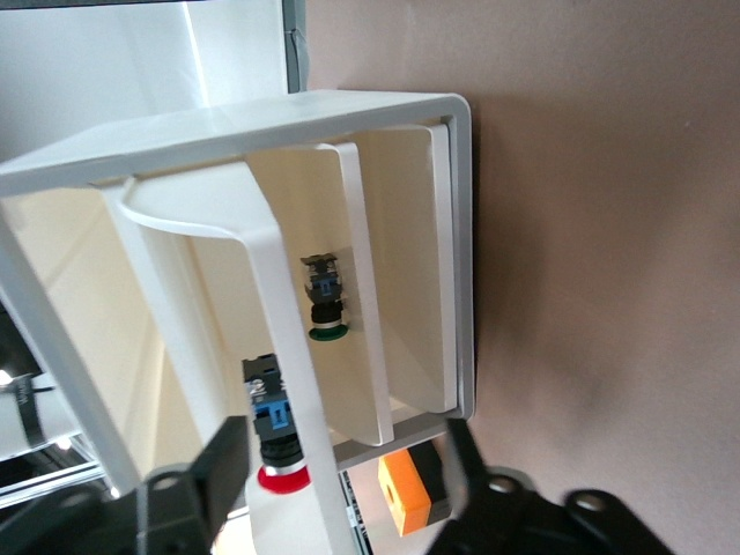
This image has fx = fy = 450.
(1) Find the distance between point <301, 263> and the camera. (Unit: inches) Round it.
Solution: Depth: 17 in.
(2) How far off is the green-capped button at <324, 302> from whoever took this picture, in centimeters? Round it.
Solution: 42 cm, roughly.
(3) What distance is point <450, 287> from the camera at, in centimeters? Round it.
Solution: 35 cm from the camera.
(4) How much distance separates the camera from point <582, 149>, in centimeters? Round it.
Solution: I'd estimate 22 cm.
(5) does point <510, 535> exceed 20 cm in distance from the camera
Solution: no
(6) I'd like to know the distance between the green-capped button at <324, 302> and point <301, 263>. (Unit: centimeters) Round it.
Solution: Roughly 5 cm in a straight line.
